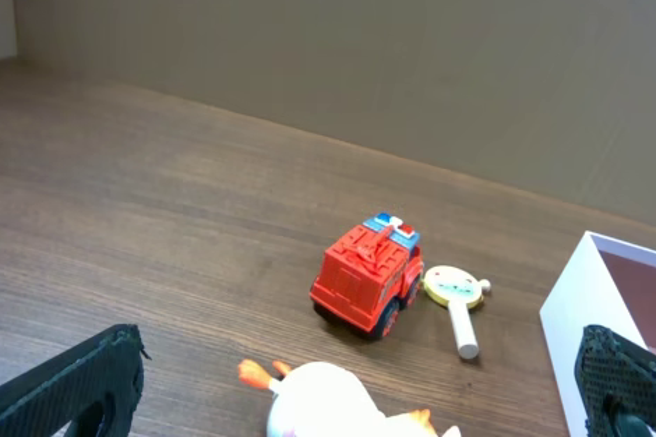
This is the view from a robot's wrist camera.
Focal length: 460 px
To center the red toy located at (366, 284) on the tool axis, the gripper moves 0.3 cm to the right and 11.6 cm down.
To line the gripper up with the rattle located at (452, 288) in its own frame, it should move 7.7 cm to the right and 17.7 cm down.
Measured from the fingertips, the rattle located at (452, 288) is 30.9 cm away.
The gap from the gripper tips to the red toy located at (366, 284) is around 20.4 cm.
